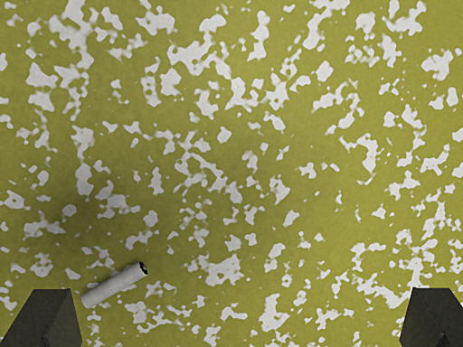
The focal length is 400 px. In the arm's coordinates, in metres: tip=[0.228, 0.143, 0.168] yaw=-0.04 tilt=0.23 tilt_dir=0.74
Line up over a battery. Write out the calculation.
Battery: at (114, 285)
Going straight down, the gripper lands at: (201, 183)
Offset right in the image ≈ -0.059 m
Offset up in the image ≈ -0.062 m
Image right, in the arm's axes = (cos(yaw), sin(yaw)) = (cos(-0.04), sin(-0.04)) = (0.999, -0.040)
Image up, in the arm's axes = (-sin(yaw), cos(yaw)) = (0.040, 0.999)
Move = offset right * image right + offset up * image up = -0.059 * (0.999, -0.040) + (-0.062) * (0.040, 0.999) = (-0.061, -0.060) m
New position = tip + move = (0.228, 0.143) + (-0.061, -0.060) = (0.167, 0.083) m
Distance to move = sqrt((-0.061)^2 + (-0.060)^2) = 0.086 m
Lined up to begin with (within 0.02 m)? 0.086 >= 0.02, so no
